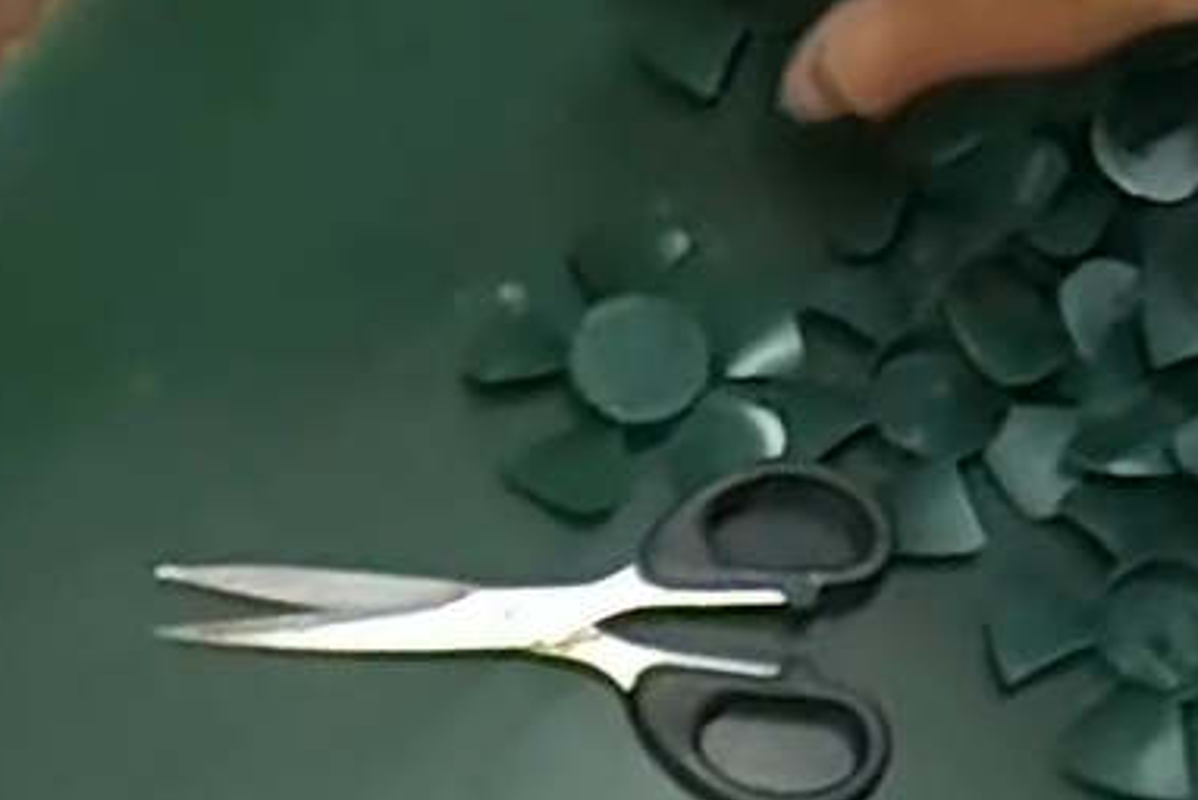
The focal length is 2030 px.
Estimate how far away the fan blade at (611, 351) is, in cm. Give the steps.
Edges: (499, 458), (802, 342)
Physical size: about 7.2 cm
Apparent size = sqrt((802 - 499)^2 + (458 - 342)^2) = 324 px
Depth = focal length * physical size / apparent size = 2030 * 7.2 / 324 = 45.1 cm
